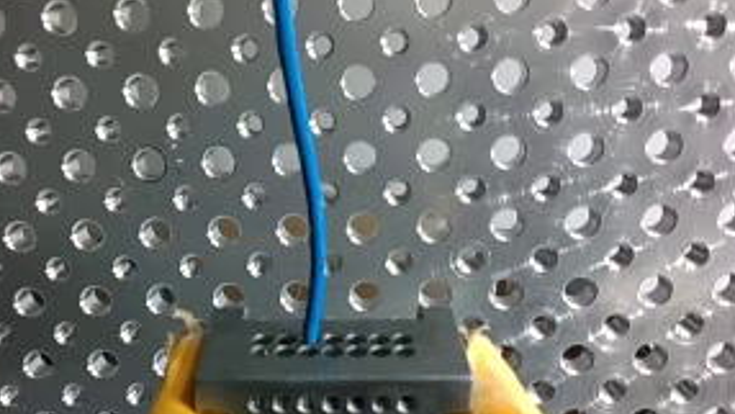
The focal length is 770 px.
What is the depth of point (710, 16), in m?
0.20
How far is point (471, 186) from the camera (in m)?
0.22
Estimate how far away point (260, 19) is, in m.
0.21
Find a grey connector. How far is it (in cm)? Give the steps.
Pixel: (332, 356)
Edge pixels: (196, 374), (469, 374)
Span in pixels = 469 - 196 = 273 px
Actual span ~ 4.1 cm
Distance from the camera = focal length * actual span / span in pixels = 770 * 4.1 / 273 = 11.6 cm
